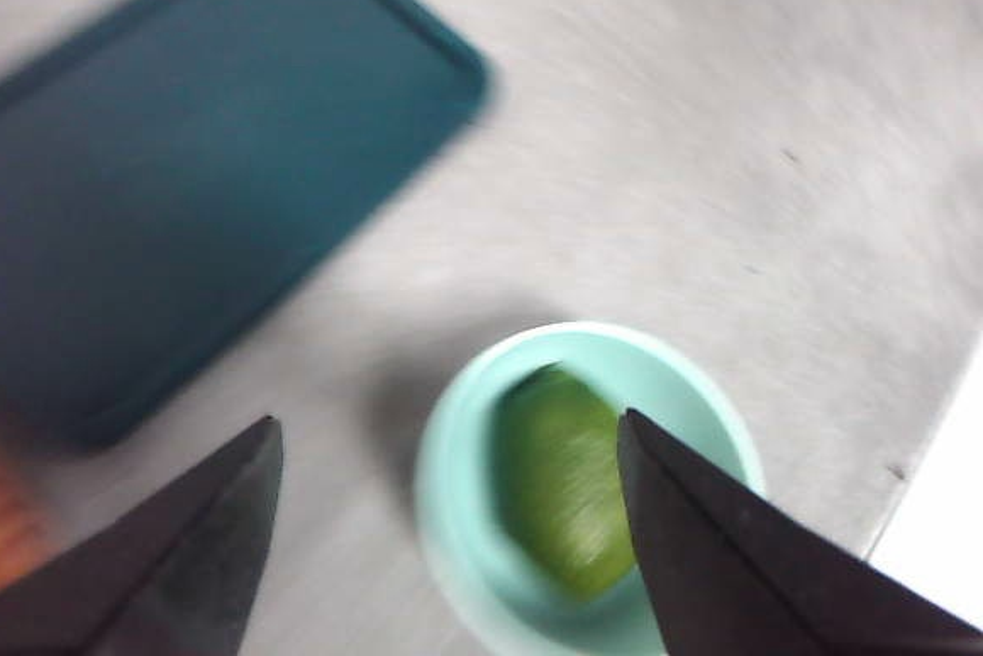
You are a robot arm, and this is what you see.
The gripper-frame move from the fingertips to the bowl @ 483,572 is 0.011 m to the right, 0.152 m down and 0.133 m forward.
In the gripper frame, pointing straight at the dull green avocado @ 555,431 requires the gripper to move down.
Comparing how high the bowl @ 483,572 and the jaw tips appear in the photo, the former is lower.
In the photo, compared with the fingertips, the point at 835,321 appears higher.
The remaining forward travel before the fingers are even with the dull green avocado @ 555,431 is 0.134 m.
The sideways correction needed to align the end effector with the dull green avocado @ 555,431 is 0.036 m to the right.
